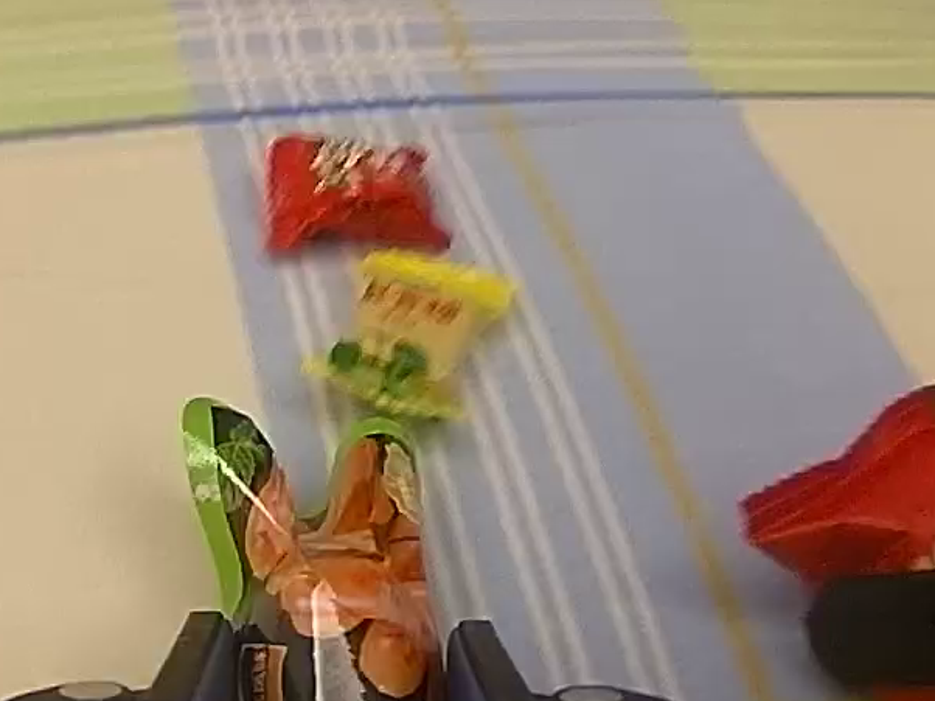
Prompt: From this vantage point, how far off is the red candy at [328, 188]?
1: 70 centimeters 2: 42 centimeters 3: 25 centimeters 4: 116 centimeters
Response: 3

Prompt: How long is the red candy at [328, 188] at its longest point?
1: 4 centimeters 2: 2 centimeters
Response: 1

Prompt: The red candy at [328, 188] width?
1: 1 centimeter 2: 2 centimeters
Response: 2

